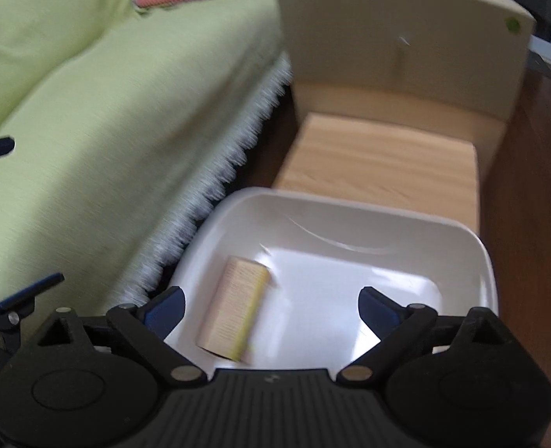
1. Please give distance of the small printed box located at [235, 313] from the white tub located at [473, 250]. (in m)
about 0.242 metres
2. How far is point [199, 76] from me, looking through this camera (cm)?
about 44.0 centimetres
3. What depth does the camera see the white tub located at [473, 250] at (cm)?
about 22.9 centimetres
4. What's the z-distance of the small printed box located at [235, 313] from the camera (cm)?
about 28.1 centimetres
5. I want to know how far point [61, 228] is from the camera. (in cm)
about 28.5 centimetres
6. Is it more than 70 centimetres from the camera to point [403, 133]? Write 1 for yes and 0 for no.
0
